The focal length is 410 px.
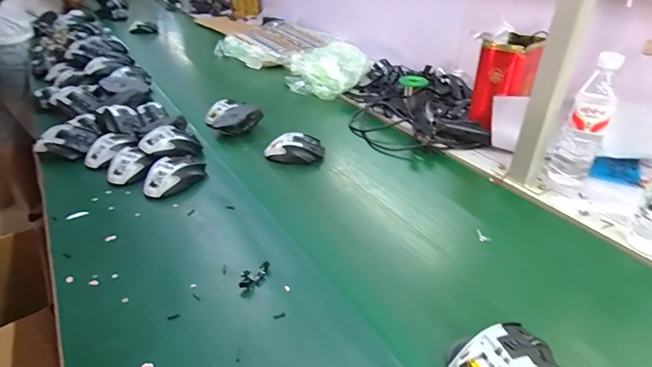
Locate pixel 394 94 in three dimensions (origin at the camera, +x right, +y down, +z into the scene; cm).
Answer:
(17.1, -22.3, 102.2)

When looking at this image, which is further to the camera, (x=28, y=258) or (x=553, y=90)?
(x=28, y=258)

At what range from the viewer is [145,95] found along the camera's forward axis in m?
1.03

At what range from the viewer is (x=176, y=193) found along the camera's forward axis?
0.69 meters

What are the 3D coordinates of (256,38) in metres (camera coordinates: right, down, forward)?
(-0.226, -0.474, 1.330)

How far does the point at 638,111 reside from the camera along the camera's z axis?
2.561 feet

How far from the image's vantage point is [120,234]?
1.993 ft

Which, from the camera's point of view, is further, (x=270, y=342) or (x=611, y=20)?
(x=611, y=20)

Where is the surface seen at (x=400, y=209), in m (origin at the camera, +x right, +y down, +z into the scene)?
(0.127, 0.044, 0.690)

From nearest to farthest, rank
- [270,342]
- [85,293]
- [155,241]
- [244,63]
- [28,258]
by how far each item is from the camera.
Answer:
[270,342] < [85,293] < [155,241] < [28,258] < [244,63]

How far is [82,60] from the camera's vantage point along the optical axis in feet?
3.95

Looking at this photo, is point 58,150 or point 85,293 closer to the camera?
point 85,293

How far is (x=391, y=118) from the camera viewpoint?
970mm

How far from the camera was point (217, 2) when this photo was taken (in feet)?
6.72

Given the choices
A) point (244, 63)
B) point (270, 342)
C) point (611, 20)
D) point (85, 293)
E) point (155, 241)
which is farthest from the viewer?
point (244, 63)

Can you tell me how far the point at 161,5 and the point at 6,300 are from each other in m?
1.76

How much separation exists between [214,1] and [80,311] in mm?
1923

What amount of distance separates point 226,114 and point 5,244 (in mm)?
700

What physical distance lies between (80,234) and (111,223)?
0.144 feet

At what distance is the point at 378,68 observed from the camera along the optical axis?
1249 mm

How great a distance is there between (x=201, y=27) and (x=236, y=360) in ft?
5.67

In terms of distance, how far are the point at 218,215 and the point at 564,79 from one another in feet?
1.90

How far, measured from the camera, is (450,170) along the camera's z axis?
33.38 inches
